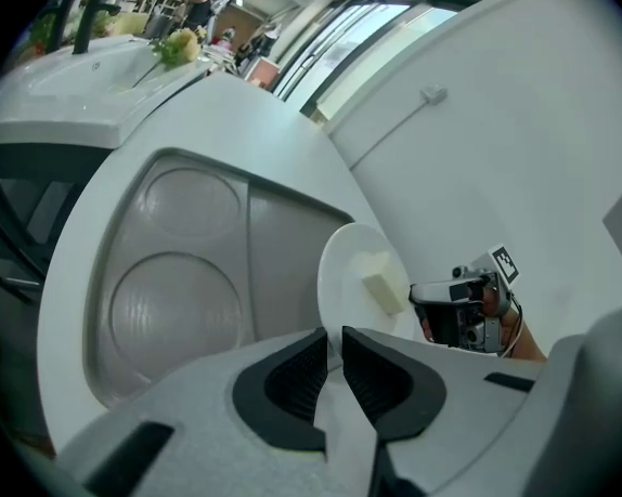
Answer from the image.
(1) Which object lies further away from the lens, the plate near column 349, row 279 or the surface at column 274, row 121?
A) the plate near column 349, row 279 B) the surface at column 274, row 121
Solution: B) the surface at column 274, row 121
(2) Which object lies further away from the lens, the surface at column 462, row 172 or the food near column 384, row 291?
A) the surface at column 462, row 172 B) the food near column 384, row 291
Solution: A) the surface at column 462, row 172
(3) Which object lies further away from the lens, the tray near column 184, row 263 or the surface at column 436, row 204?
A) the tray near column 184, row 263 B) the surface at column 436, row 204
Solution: B) the surface at column 436, row 204
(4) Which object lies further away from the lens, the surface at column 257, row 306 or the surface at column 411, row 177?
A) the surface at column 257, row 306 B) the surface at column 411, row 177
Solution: B) the surface at column 411, row 177
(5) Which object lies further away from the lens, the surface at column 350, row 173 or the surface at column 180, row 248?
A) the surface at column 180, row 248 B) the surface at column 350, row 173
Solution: B) the surface at column 350, row 173
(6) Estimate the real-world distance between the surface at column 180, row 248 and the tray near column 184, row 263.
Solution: 1.5 cm
